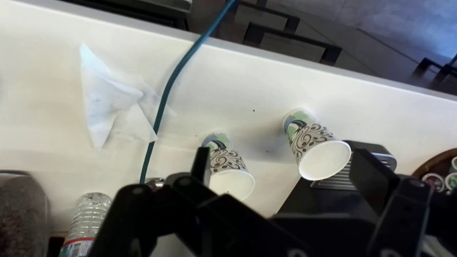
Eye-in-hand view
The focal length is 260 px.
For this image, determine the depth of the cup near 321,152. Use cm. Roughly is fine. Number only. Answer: 41
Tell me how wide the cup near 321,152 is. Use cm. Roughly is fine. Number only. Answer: 8
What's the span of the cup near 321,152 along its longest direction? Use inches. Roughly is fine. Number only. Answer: 5
